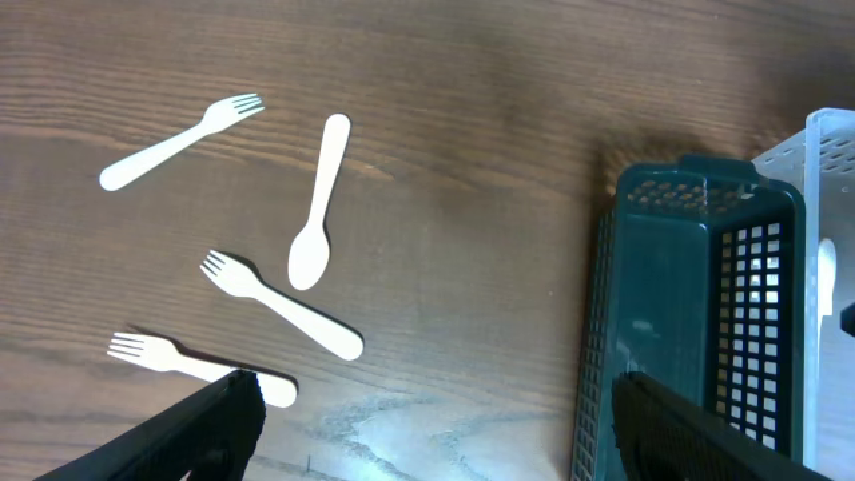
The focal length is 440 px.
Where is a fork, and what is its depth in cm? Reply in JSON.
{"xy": [235, 107], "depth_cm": 40.0}
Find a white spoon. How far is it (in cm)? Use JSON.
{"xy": [310, 247], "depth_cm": 38.0}
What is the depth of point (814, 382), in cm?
27.7
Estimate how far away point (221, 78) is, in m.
0.407
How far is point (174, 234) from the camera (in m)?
0.384
